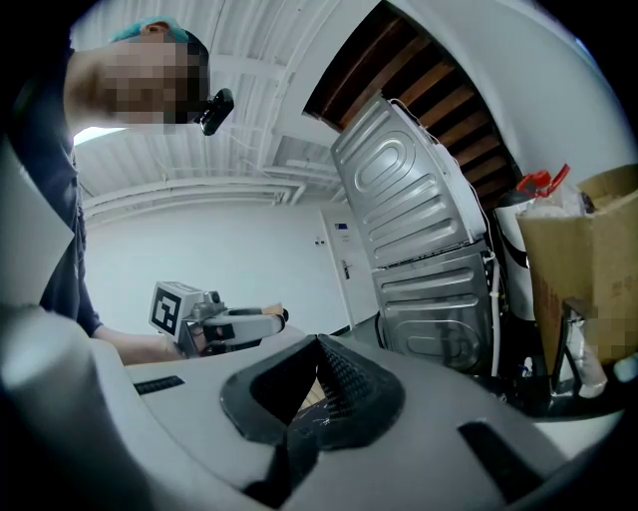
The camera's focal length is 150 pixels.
the spot at pixel (x=205, y=339)/the spot at pixel (x=253, y=297) farther from lens - The spot at pixel (x=253, y=297).
the spot at pixel (x=276, y=158) vs the spot at pixel (x=445, y=236) closest - The spot at pixel (x=445, y=236).
the spot at pixel (x=423, y=264) observed depth - 53.5 cm.
the spot at pixel (x=249, y=251) depth from viewpoint - 188.3 cm.
the spot at pixel (x=221, y=340)–the spot at pixel (x=445, y=236) distance - 67.8 cm.
3D distance between the spot at pixel (x=276, y=158) and the spot at pixel (x=249, y=251) - 127.6 cm.
